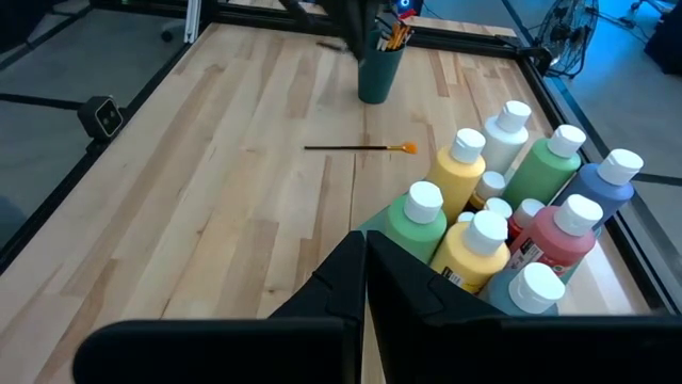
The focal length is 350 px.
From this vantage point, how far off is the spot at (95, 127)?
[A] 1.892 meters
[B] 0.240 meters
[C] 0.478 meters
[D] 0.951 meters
C

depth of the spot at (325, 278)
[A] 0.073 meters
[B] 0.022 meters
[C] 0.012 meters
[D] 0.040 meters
A

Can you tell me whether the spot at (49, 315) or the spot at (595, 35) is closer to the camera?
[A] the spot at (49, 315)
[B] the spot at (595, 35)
A

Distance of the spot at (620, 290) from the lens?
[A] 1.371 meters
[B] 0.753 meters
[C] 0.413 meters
C

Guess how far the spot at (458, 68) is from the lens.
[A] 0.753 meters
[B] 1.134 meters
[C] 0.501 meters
A

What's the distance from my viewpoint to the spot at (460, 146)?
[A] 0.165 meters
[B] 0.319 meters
B

